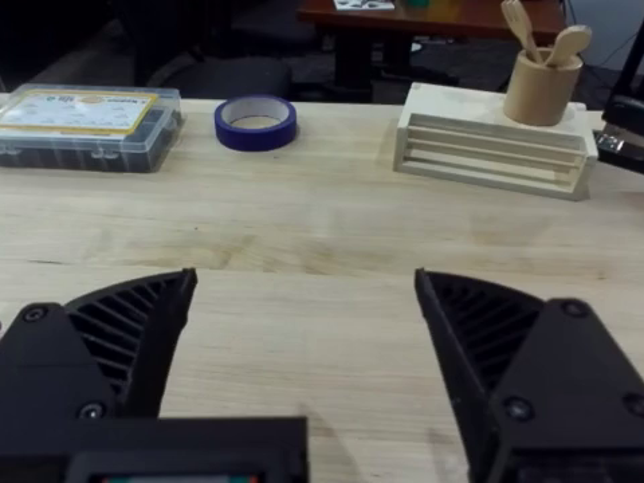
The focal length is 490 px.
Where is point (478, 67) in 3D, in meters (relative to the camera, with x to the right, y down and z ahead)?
(0.880, -0.983, 2.797)

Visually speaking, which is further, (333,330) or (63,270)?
(63,270)

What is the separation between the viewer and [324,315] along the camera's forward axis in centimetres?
37.1

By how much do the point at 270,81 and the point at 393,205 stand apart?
4.701ft

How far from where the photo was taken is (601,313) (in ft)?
1.252

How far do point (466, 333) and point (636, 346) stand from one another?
0.940 feet

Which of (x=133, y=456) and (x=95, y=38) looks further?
(x=95, y=38)

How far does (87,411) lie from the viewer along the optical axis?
10.8 cm

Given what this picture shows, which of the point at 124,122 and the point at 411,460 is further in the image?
the point at 124,122

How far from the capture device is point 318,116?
61.3cm

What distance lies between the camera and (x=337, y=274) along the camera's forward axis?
40.5 cm

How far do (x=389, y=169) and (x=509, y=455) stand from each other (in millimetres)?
441

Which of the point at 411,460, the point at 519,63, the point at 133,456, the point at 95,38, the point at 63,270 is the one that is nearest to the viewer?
the point at 133,456

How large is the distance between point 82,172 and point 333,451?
38.8 centimetres

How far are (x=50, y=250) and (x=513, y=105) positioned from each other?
1.495 feet

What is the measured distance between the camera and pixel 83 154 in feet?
1.627

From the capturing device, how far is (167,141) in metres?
0.539

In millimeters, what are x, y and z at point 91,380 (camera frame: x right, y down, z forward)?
(-55, 33, 115)

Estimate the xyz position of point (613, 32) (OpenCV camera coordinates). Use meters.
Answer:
(1.563, -1.122, 2.682)

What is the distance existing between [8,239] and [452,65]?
279.3cm

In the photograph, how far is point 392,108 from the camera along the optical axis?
63.4cm

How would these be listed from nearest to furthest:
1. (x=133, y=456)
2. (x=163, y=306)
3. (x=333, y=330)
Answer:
(x=133, y=456)
(x=163, y=306)
(x=333, y=330)

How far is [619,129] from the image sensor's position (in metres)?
0.524
